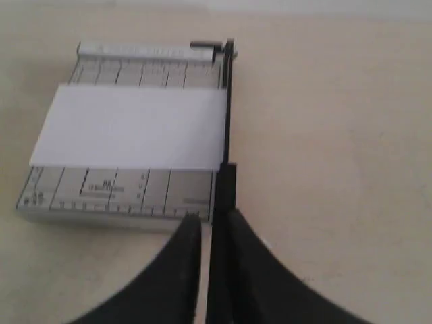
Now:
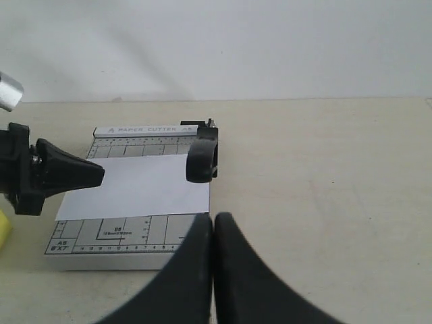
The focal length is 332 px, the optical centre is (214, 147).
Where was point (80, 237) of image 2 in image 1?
[60, 190]
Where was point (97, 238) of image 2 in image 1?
[81, 193]
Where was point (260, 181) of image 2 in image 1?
[284, 127]
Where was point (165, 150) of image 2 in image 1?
[168, 80]
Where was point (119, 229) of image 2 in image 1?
[109, 183]
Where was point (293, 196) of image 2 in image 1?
[324, 150]
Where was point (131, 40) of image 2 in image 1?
out of view
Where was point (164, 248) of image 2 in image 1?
[164, 212]
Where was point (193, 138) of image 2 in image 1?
[206, 65]
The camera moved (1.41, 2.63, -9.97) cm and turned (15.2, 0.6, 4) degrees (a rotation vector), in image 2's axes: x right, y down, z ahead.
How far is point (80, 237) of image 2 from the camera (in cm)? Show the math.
In image 1: (60, 190)
Lens distortion: small
Corrected for the turn = (60, 190) rotated by (-15.2, -0.6, -4) degrees = (50, 298)
Disparity in y = 298 - 237 = 61 px
Pixels from centre = 298 - 147 = 151 px
Depth = (focal length * move down - pixels from centre * move ahead) / disparity = (332 * 2.63 - 151 * (-9.97)) / 61 = (873.16 - (-1505.47)) / 61 = 2378.63 / 61 = 39.0 cm
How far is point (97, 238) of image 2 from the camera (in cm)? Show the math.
In image 1: (81, 193)
Lens distortion: small
Corrected for the turn = (81, 193) rotated by (-15.2, -0.6, -4) degrees = (73, 299)
Disparity in y = 299 - 238 = 61 px
Pixels from centre = 299 - 147 = 152 px
Depth = (focal length * move down - pixels from centre * move ahead) / disparity = (332 * 2.63 - 152 * (-9.97)) / 61 = (873.16 - (-1515.44)) / 61 = 2388.6 / 61 = 39.2 cm
